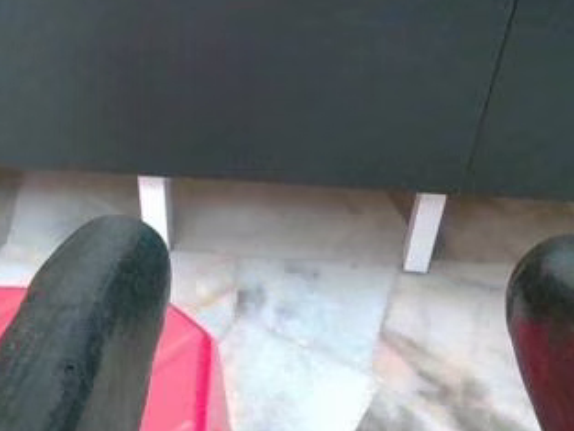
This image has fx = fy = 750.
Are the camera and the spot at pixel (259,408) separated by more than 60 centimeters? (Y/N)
Y
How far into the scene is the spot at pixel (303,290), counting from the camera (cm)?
111.4 centimeters
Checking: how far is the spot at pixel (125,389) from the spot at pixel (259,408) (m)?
0.898 meters
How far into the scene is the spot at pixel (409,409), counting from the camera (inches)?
37.8 inches
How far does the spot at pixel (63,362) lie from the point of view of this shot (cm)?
6.7 centimeters
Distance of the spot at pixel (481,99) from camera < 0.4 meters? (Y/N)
N
